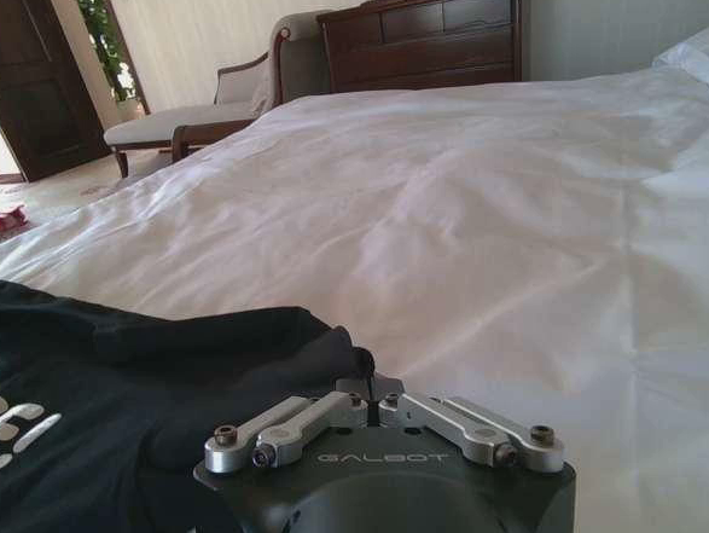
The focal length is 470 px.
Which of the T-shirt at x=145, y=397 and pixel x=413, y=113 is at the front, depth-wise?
The T-shirt at x=145, y=397
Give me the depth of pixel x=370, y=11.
266.9 cm
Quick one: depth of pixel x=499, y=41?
249.3 cm
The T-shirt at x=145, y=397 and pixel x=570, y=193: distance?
47.6 cm
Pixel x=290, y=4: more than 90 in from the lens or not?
Yes
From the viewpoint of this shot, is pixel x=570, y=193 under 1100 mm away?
Yes
